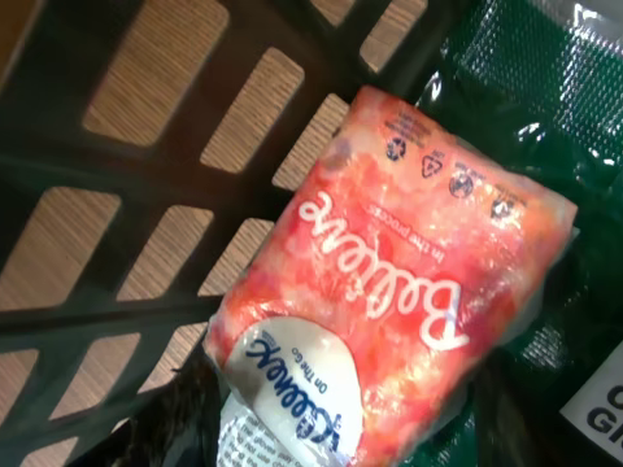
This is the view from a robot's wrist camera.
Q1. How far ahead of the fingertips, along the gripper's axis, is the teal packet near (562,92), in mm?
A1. 33

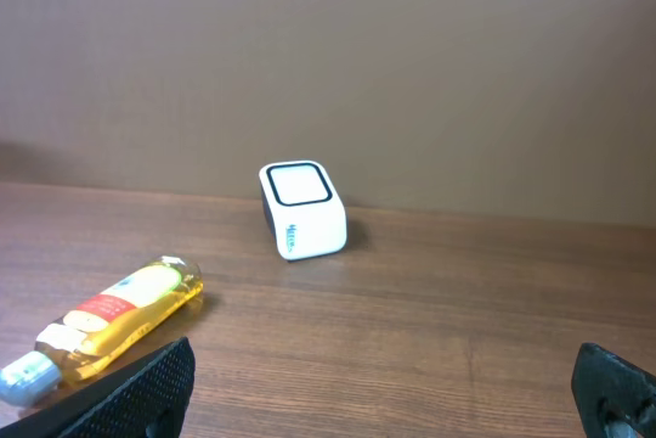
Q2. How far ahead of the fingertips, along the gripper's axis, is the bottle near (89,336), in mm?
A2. 162

